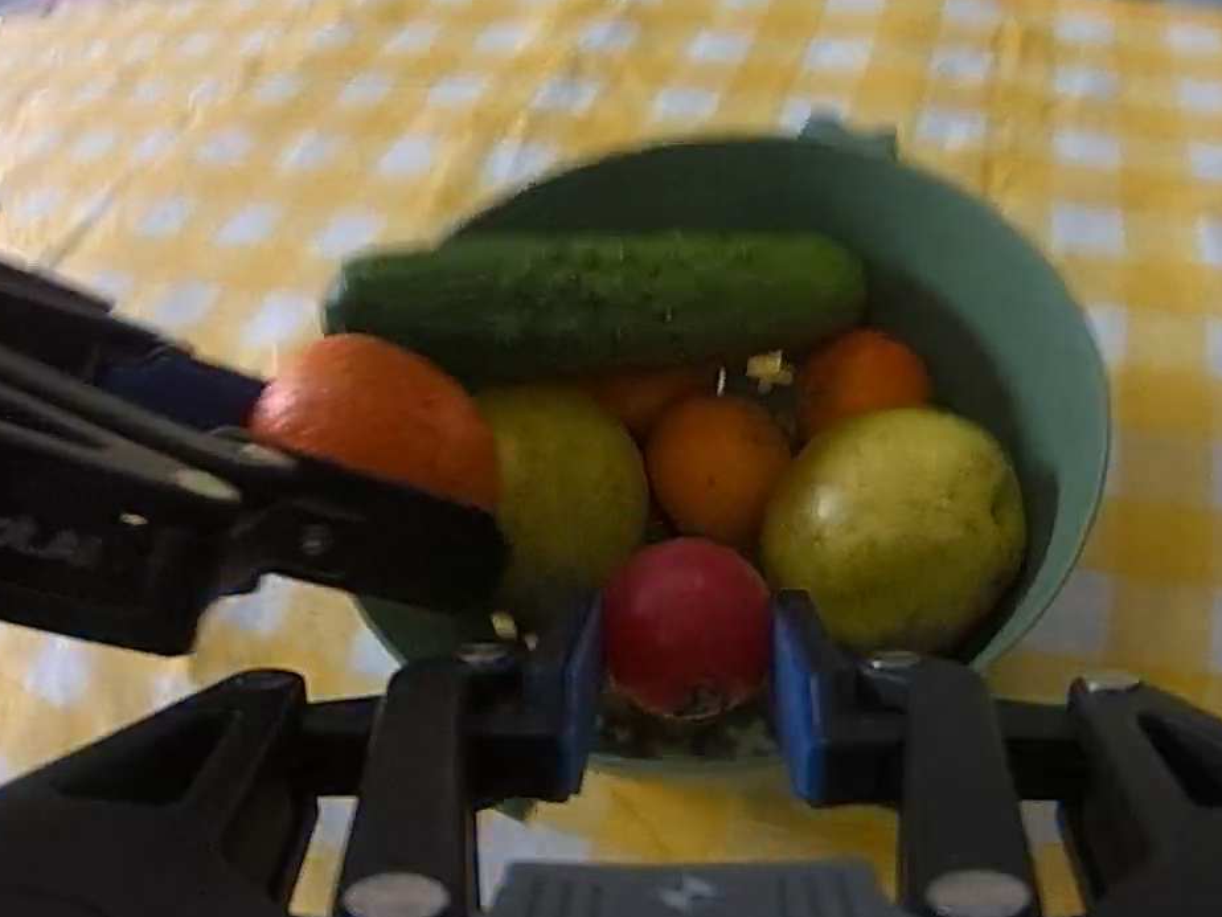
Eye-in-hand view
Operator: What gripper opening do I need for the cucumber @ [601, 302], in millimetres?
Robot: 39
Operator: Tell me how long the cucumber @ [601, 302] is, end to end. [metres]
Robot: 0.153
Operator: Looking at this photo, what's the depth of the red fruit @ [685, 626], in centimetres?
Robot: 13.7
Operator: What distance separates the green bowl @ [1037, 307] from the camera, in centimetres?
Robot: 25.5
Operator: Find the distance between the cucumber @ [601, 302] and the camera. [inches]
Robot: 10.0
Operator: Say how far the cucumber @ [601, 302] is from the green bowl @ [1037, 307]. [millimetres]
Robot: 116
